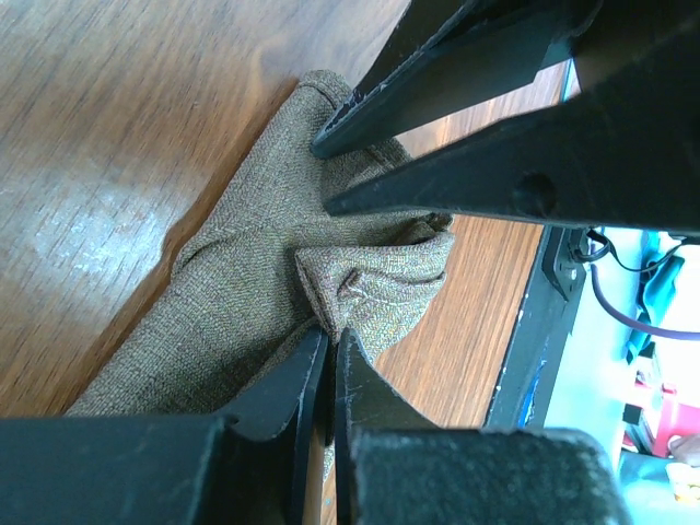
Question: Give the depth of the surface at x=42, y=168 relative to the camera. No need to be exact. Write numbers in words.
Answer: Nine centimetres

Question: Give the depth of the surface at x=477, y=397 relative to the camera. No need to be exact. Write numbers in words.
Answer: Twenty-eight centimetres

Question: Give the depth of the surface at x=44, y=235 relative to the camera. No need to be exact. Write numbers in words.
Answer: Ten centimetres

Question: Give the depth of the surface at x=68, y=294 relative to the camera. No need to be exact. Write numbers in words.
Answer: Ten centimetres

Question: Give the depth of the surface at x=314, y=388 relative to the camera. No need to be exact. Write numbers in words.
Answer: Nine centimetres

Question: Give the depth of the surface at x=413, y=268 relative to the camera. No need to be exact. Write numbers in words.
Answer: Fifteen centimetres

